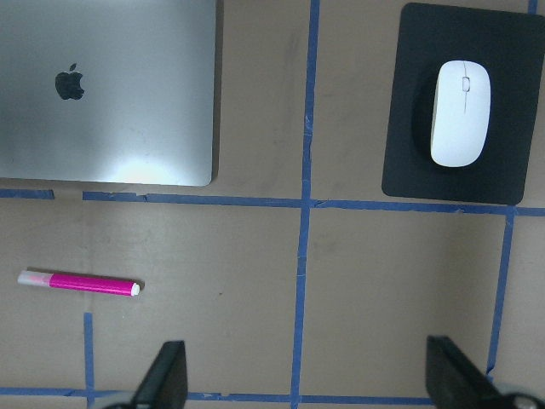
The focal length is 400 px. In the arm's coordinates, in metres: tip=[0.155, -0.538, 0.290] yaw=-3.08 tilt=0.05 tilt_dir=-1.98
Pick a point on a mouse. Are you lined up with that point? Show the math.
Mouse: pixel (461, 112)
Going straight down, the gripper lands at: (280, 237)
Gap right in the picture ≈ 0.191 m
Gap up in the picture ≈ 0.133 m
Picture right, in the arm's axes = (cos(yaw), sin(yaw)) = (cos(-3.08), sin(-3.08)) = (-0.998, -0.062)
Picture up, in the arm's axes = (-sin(yaw), cos(yaw)) = (0.062, -0.998)
Move = gap right × picture right + gap up × picture up = 0.191 × (-0.998, -0.062) + 0.133 × (0.062, -0.998) = (-0.182, -0.145) m
Target = tip + move = (0.155, -0.538) + (-0.182, -0.145) = (-0.027, -0.683) m
Length of the move = √((-0.182)² + (-0.145)²) = 0.233 m
Lined up (within 0.02 m)? 0.233 ≥ 0.02, so no
